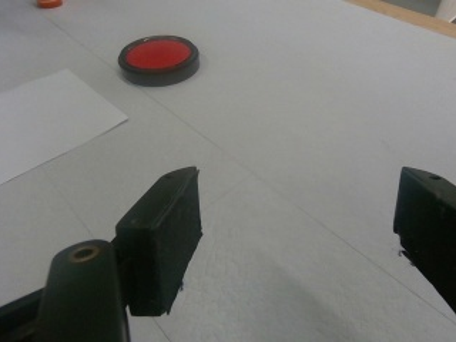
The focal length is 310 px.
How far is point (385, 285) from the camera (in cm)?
14.9
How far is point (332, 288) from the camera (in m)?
0.147
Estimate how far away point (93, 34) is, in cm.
32.1
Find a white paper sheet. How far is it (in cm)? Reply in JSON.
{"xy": [36, 120], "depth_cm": 22.6}
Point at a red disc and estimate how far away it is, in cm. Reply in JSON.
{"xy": [156, 53], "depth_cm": 27.3}
